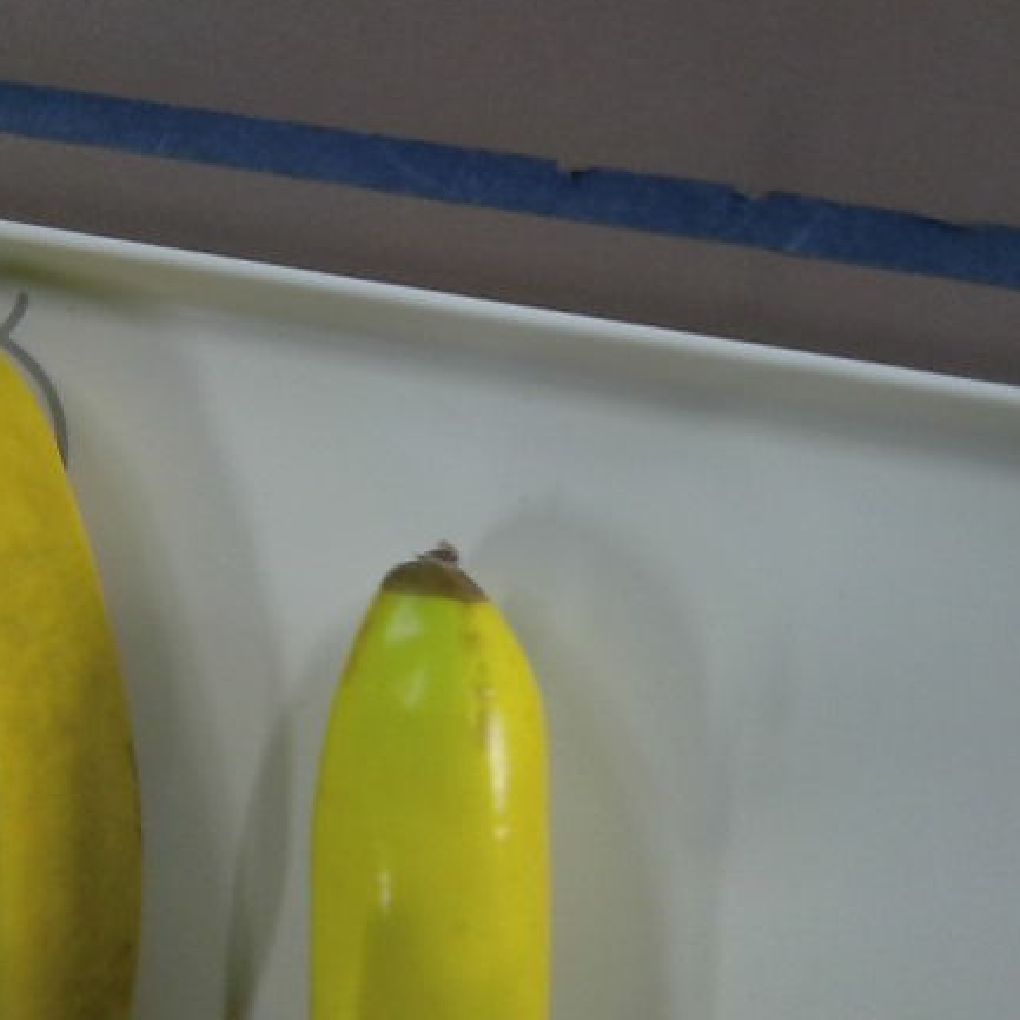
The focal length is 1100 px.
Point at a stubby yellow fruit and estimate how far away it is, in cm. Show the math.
Position in the image: (429, 820)
Edges: (319, 783), (545, 783)
Apparent span = 545 - 319 = 226 px
Real span ~ 3.4 cm
Depth = focal length * real span / apparent span = 1100 * 3.4 / 226 = 16.5 cm
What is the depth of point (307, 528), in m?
0.197
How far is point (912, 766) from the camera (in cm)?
17.9
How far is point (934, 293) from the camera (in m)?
0.180
